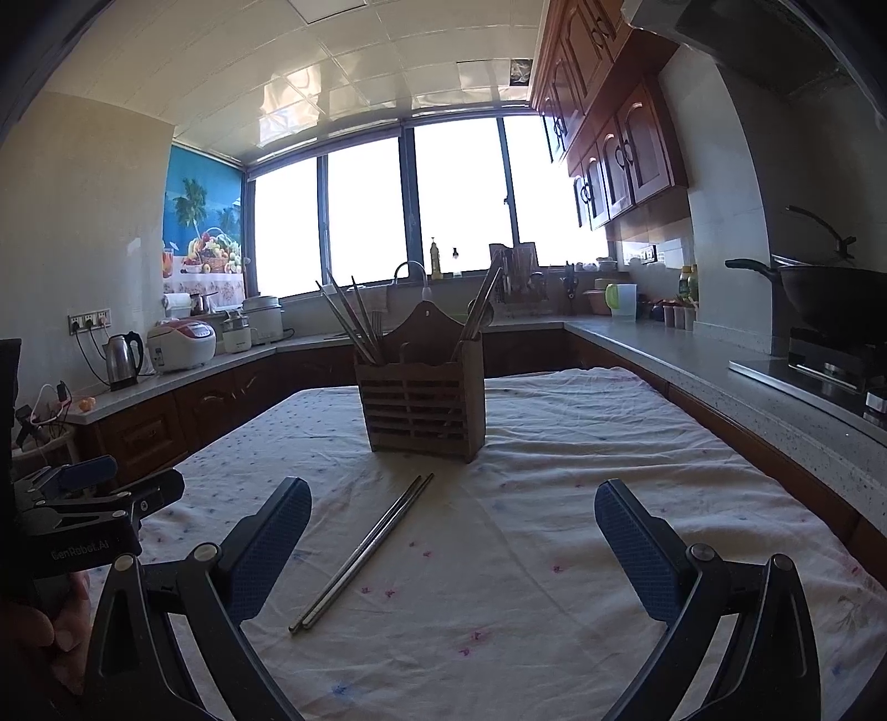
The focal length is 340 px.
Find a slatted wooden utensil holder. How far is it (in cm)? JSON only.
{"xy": [423, 404], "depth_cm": 39.4}
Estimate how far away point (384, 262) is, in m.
2.202
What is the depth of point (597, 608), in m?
0.163
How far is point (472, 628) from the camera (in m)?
0.165
